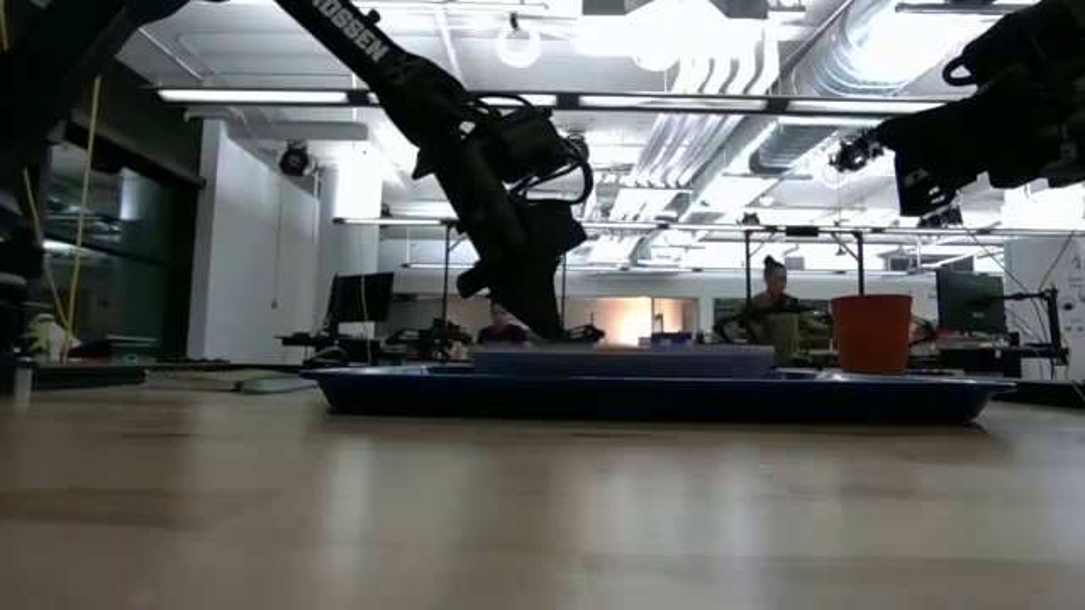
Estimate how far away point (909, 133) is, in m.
0.355
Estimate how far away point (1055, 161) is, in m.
0.342
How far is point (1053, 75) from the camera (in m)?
0.342
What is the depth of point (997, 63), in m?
0.380
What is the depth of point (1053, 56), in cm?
34.9
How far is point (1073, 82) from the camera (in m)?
0.320
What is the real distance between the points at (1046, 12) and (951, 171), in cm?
10.8
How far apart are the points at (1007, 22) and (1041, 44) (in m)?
0.027
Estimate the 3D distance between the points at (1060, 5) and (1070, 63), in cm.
3.5
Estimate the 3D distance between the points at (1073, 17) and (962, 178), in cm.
10.4
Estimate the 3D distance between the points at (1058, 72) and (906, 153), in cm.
9.4
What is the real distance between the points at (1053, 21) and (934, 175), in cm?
10.7
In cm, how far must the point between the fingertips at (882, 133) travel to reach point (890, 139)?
0.8
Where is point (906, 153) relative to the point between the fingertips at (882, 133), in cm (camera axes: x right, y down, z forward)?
1.7, 1.3, 0.3
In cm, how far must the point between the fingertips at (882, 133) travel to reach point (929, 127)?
2.6
